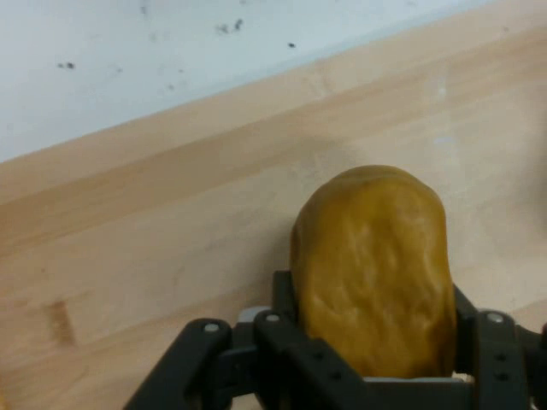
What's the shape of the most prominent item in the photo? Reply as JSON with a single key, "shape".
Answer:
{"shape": "rounded oblong"}
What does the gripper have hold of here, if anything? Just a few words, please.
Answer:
A smooth, mustard-brown lump
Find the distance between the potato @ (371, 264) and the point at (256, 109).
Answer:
12.5cm
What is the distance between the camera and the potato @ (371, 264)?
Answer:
14.2cm
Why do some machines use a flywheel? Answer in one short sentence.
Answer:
A flywheel stores rotational energy and helps keep the machine's speed steady.
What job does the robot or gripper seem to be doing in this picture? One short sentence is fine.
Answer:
It seems to be picking up or moving an item over a wooden surface.
